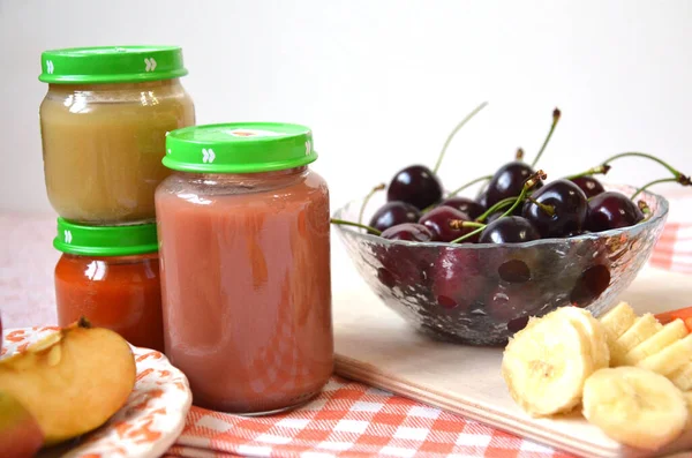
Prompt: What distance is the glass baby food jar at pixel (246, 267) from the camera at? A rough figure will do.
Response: 55 cm

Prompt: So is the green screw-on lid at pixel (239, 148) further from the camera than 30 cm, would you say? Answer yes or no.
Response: Yes

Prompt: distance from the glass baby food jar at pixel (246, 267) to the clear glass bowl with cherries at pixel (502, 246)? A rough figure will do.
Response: 10 cm

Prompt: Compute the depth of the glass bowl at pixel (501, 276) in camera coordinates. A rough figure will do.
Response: 58 cm

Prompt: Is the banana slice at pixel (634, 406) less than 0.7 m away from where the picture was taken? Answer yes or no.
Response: Yes

